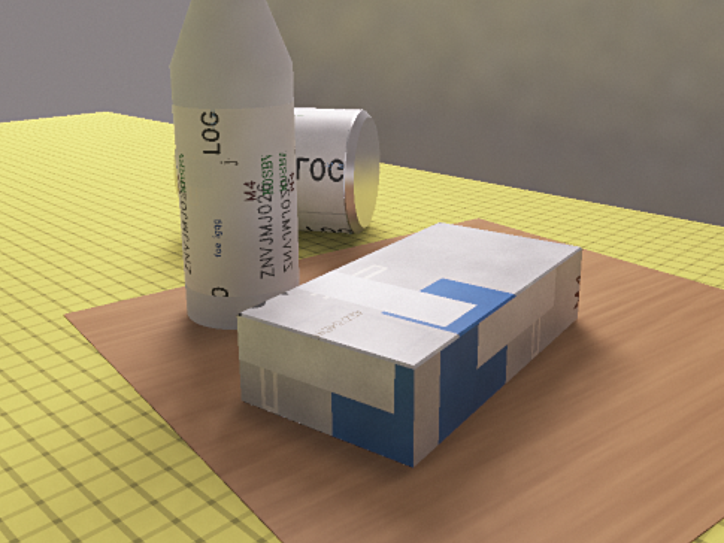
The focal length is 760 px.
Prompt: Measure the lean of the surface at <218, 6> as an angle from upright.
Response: Approximately 22°.

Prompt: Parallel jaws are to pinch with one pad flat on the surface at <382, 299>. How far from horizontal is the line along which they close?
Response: Approximately 90°.

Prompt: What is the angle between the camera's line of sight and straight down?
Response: Approximately 70°.

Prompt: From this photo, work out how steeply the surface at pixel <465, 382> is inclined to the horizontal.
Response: Approximately 90°.

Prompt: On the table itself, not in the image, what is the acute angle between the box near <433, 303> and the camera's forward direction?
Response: Approximately 35°.

